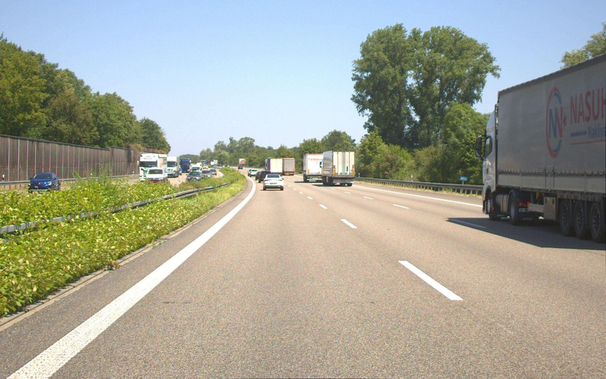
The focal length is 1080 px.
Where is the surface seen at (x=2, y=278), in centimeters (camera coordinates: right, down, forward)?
(-328, 101, 1189)

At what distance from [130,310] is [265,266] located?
5977 mm

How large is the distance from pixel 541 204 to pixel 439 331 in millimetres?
20653

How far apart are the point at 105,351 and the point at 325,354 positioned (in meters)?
1.89

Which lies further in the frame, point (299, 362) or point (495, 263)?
point (495, 263)

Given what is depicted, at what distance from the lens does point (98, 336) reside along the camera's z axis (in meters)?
10.2

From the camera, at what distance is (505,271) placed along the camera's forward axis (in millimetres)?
17142

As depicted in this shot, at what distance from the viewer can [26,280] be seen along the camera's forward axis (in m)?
12.5

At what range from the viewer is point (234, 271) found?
674 inches

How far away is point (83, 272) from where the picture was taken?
49.9ft

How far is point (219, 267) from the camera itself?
1780cm

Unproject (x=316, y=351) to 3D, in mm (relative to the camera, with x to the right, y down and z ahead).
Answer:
(134, 1423, 9313)

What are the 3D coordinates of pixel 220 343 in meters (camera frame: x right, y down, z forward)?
(-0.74, 1.42, 9.83)

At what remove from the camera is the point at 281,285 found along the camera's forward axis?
1496 cm

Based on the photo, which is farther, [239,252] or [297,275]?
[239,252]

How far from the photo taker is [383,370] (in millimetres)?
8454

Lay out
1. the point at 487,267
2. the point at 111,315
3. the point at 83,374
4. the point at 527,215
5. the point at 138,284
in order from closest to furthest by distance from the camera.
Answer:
the point at 83,374 < the point at 111,315 < the point at 138,284 < the point at 487,267 < the point at 527,215

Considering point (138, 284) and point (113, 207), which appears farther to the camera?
point (113, 207)

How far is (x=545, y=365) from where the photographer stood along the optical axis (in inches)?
343

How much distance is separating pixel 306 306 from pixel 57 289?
10.4 ft

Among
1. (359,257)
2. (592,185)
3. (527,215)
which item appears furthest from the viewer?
(527,215)

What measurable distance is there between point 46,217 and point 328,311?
758cm

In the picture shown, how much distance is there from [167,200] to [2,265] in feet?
76.0
